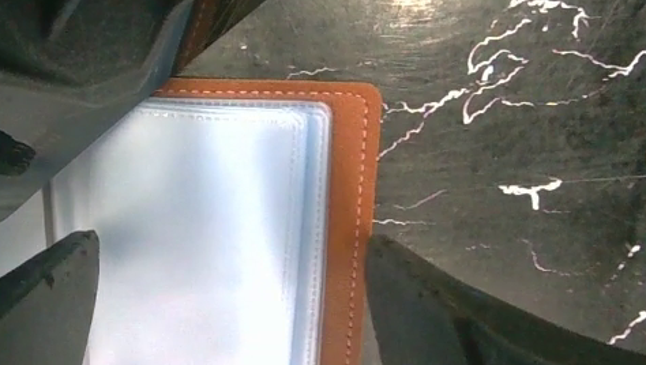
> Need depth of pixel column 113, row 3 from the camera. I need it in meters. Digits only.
0.079
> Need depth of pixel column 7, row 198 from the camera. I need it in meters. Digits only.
0.126
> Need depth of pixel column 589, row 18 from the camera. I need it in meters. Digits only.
0.155
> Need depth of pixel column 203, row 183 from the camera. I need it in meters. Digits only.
0.153
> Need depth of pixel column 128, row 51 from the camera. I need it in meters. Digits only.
0.094
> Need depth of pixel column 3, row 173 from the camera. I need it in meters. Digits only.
0.117
